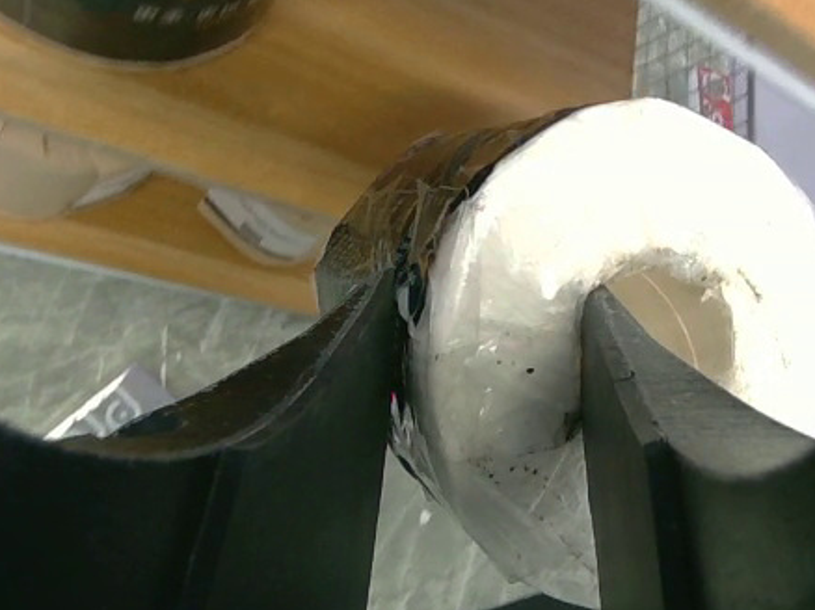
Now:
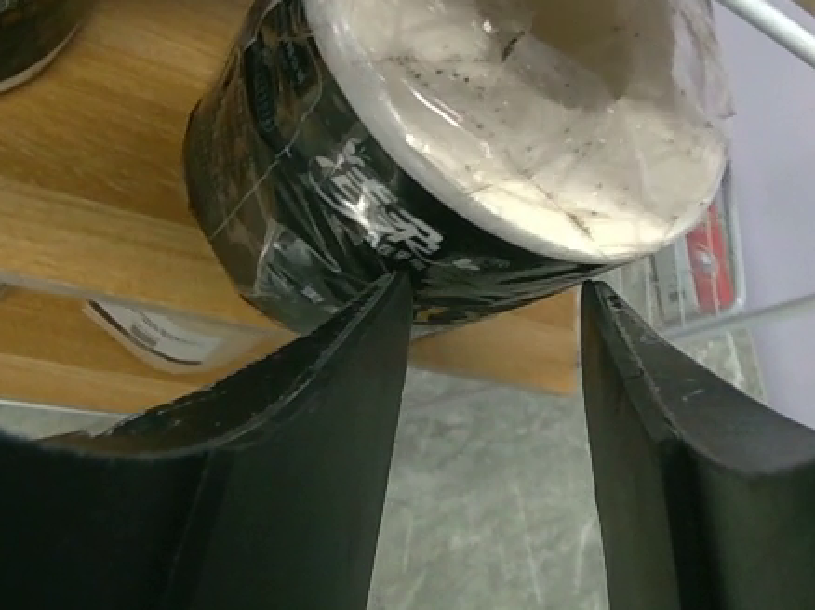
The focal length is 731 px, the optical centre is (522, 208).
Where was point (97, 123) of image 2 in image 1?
[284, 77]
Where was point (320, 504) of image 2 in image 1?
on the gripper
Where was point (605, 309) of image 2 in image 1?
on the gripper
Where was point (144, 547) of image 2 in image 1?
on the gripper
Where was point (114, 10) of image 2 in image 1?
out of view
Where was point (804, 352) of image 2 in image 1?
hidden
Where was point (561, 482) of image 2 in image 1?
hidden
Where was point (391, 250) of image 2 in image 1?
moved
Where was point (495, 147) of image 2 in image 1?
moved
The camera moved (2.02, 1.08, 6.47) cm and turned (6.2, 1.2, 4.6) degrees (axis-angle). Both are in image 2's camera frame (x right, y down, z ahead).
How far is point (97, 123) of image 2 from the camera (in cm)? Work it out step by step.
In image 1: (284, 77)
Lens distortion: small
With the camera's turn undone = (284, 77) rotated by (-6.2, -1.2, -4.6) degrees = (263, 177)
Shift in x = 263 - 97 = 166 px
Pixels from centre = 263 - 522 = -259 px
Depth = (focal length · move right - pixels from centre · move ahead) / shift = (731 · 2.02 - (-259) · 6.47) / 166 = (1476.62 - (-1675.73)) / 166 = 3152.35 / 166 = 19.0 cm
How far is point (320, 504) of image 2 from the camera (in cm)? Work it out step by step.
In image 1: it moves with the camera, so can't triangulate
Depth ≈ 8.7 cm
